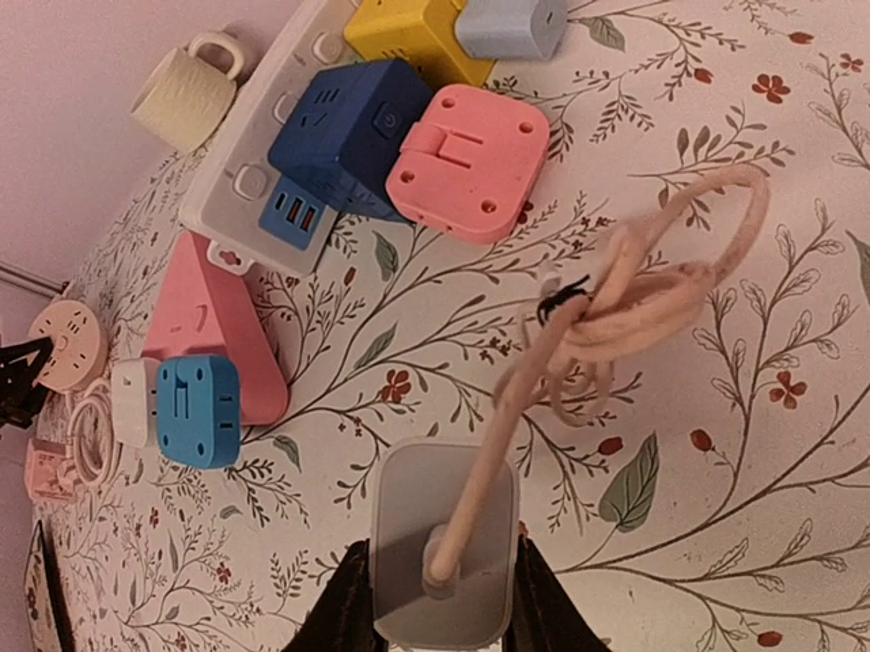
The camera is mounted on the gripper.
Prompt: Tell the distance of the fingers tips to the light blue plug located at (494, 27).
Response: 0.209 meters

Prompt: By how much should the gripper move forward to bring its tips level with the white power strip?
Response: 0.144 meters

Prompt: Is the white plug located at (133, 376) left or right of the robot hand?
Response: left

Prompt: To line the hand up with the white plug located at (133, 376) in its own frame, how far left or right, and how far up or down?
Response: 0.190 meters left, 0.049 meters down

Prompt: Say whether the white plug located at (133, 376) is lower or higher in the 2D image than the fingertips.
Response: higher

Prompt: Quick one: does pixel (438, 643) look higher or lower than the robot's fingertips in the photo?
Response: lower

